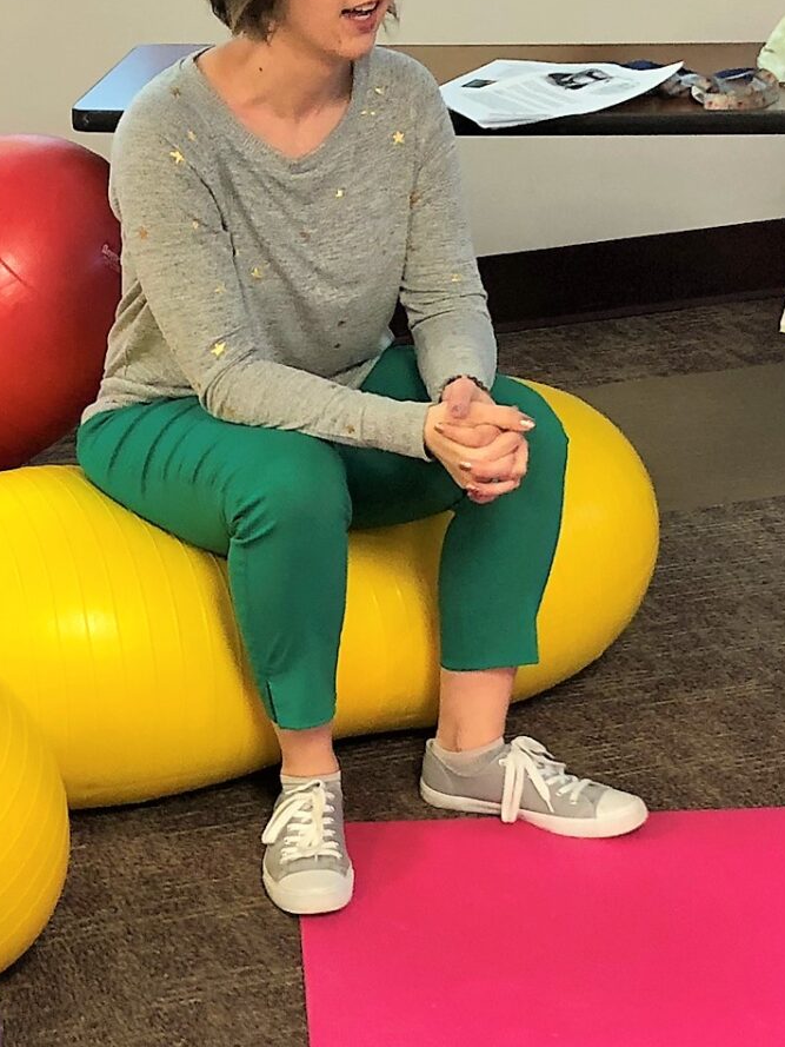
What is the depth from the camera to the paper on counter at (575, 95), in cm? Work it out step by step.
Edge pixels: (446, 105), (681, 63)
Actual size across the line of sight ~ 30.1 cm
Apparent size = sqrt((681 - 446)**2 + (105 - 63)**2) = 239 px
Focal length ~ 1920 px
Depth = focal length * actual size / apparent size = 1920 * 30.1 / 239 = 241.8 cm
